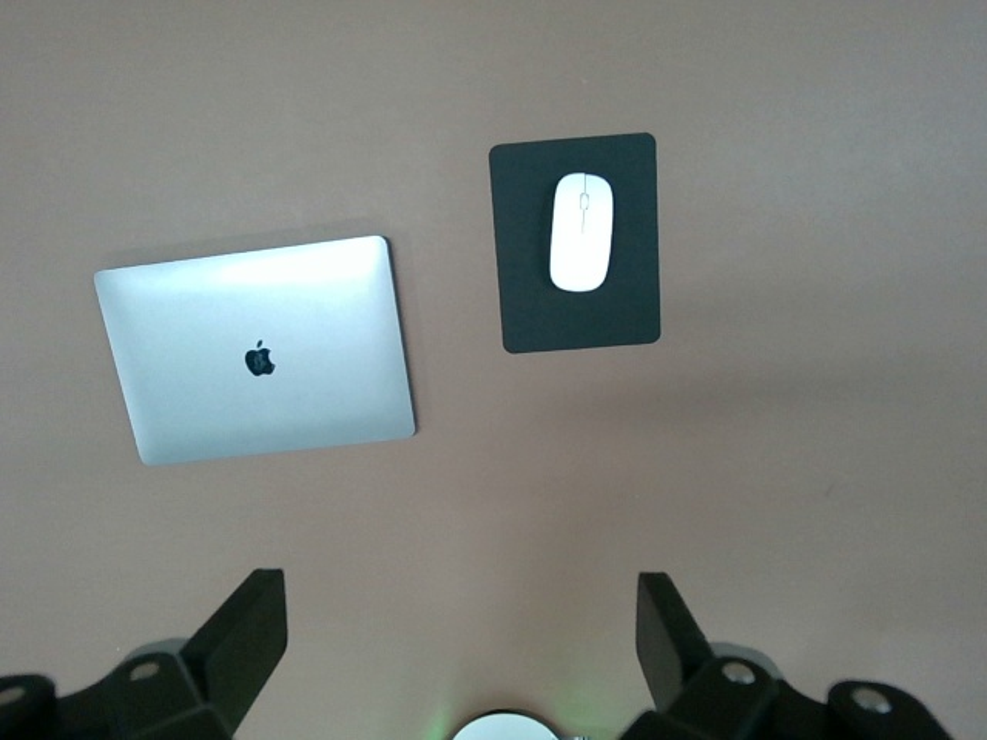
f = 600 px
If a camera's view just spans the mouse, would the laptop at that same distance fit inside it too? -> No.
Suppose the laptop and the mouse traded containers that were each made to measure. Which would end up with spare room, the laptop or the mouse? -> The mouse.
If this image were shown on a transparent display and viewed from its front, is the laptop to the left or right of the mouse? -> Left.
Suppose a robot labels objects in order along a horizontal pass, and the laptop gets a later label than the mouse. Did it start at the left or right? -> Right.
